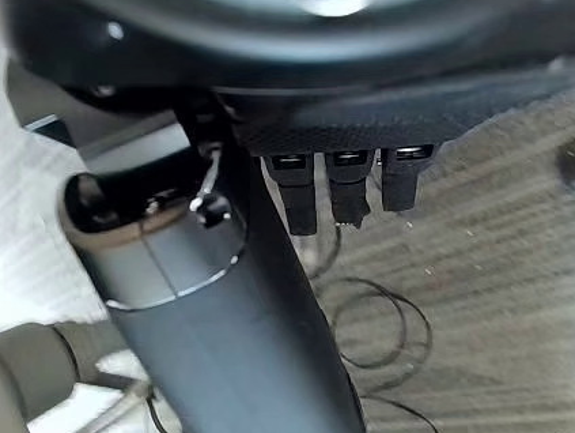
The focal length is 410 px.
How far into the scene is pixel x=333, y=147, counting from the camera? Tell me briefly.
Close to 0.083 m.

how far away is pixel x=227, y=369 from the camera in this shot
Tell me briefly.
Somewhere near 0.076 m.

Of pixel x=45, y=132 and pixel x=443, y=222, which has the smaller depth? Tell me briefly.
Should be pixel x=45, y=132.

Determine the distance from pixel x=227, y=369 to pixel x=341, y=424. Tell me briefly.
It comes to 0.036 m.

